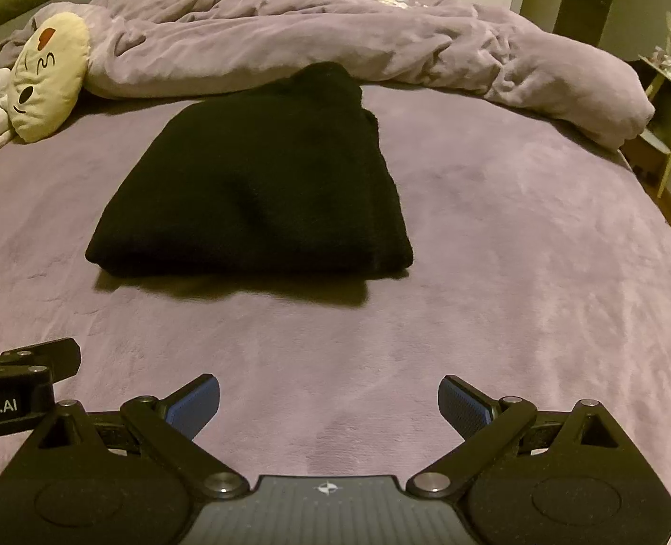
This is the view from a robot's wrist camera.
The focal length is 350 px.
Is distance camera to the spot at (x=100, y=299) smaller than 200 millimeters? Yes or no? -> No.
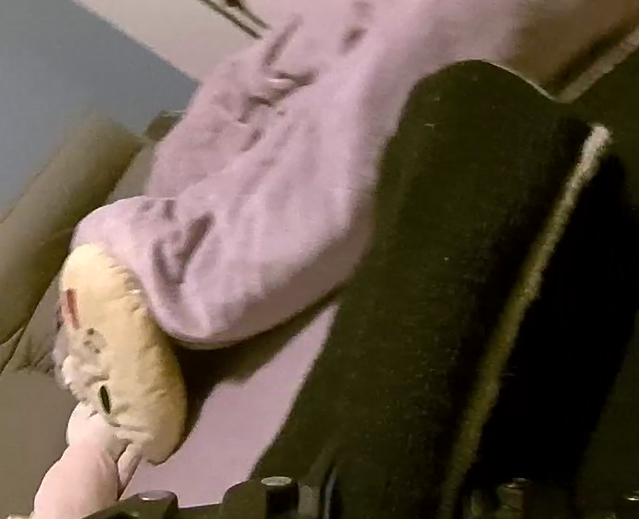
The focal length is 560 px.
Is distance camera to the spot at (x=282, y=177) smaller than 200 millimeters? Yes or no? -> No.
